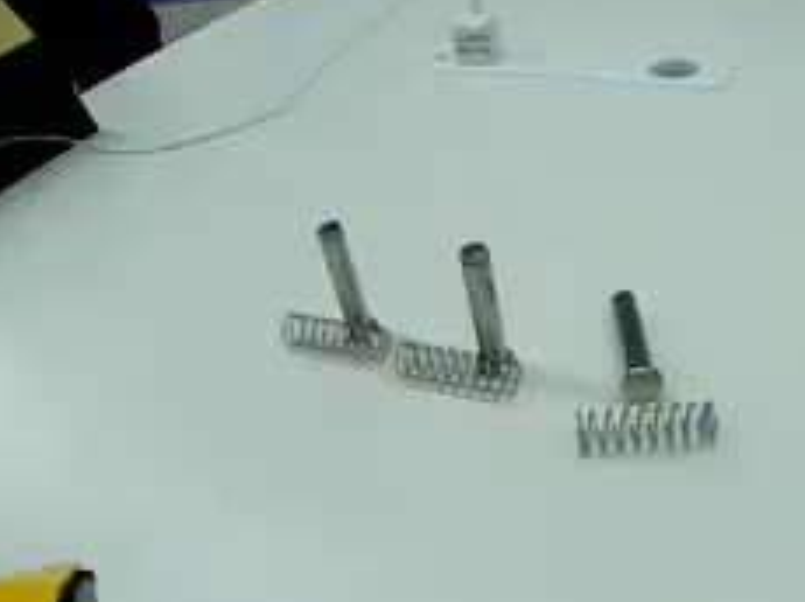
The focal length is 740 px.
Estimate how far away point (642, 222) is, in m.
0.386
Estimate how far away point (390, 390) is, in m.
0.304
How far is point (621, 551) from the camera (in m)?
0.222
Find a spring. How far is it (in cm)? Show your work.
Location: (610, 432)
Edge pixels: (578, 433), (714, 425)
Span in pixels = sqrt((714 - 578)**2 + (433 - 425)**2) = 136 px
True span ~ 5.0 cm
Distance from the camera = focal length * true span / span in pixels = 740 * 5.0 / 136 = 27.2 cm
